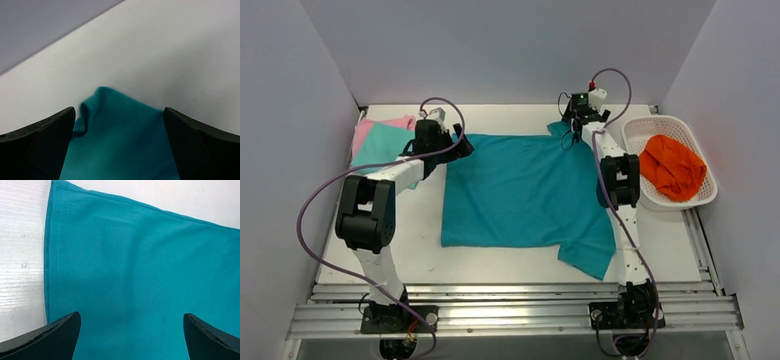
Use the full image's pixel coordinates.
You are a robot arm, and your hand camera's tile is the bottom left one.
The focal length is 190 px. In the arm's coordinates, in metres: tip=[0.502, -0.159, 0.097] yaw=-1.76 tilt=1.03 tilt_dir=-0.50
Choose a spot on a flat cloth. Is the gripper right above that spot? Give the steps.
Flat cloth: at (153, 274)
Spot straight below the gripper: (104, 313)
Offset right in the picture ≈ 0.065 m
Offset up in the picture ≈ 0.051 m
Picture right, in the arm's axes = (cos(yaw), sin(yaw)) = (cos(-1.76), sin(-1.76)) = (-0.188, -0.982)
Picture up, in the arm's axes = (-sin(yaw), cos(yaw)) = (0.982, -0.188)
Move = offset right × picture right + offset up × picture up = 0.065 × (-0.188, -0.982) + 0.051 × (0.982, -0.188) = (0.038, -0.073) m
New position = tip + move = (0.502, -0.159) + (0.038, -0.073) = (0.540, -0.232) m
Length of the move = √(0.038² + (-0.073)²) = 0.082 m
Lined up (within 0.02 m)? 0.082 ≥ 0.02, so no
